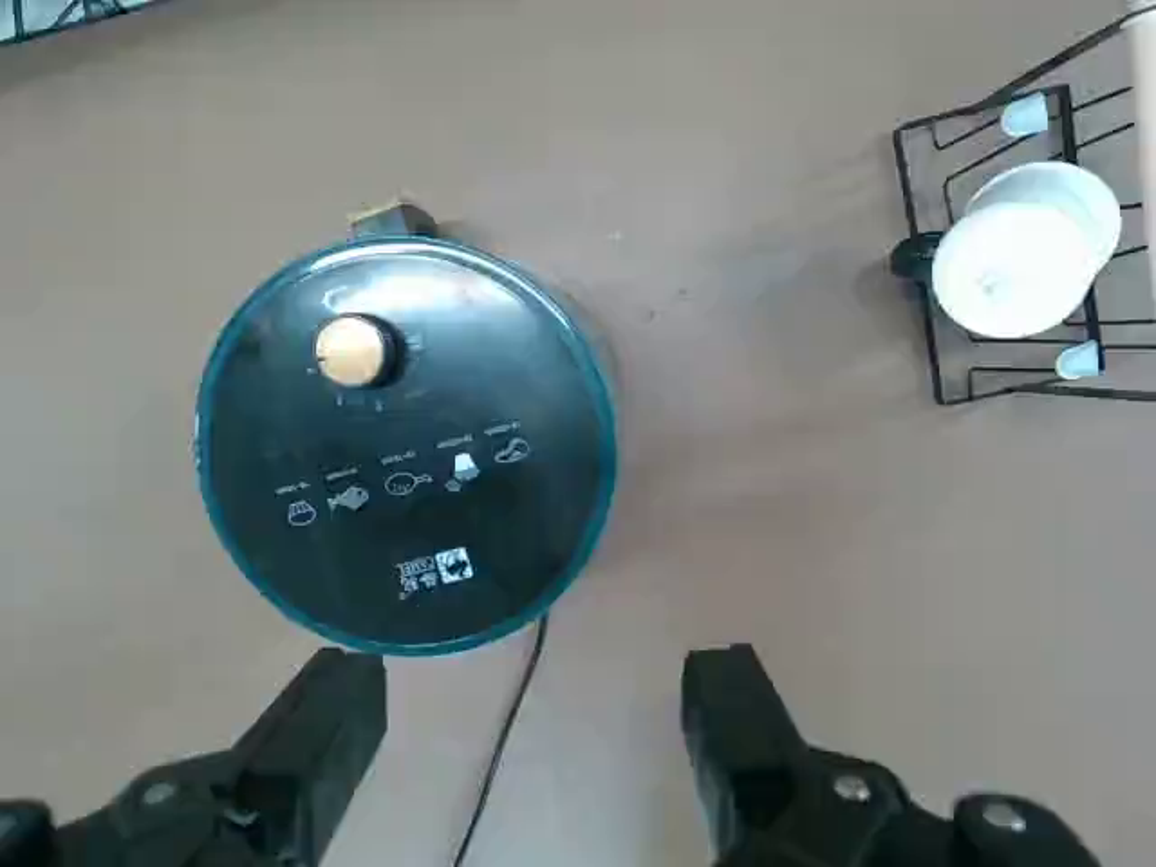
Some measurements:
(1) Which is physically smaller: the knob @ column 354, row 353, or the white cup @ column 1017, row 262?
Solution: The knob
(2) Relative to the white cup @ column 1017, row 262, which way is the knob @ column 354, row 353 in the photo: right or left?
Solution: Left
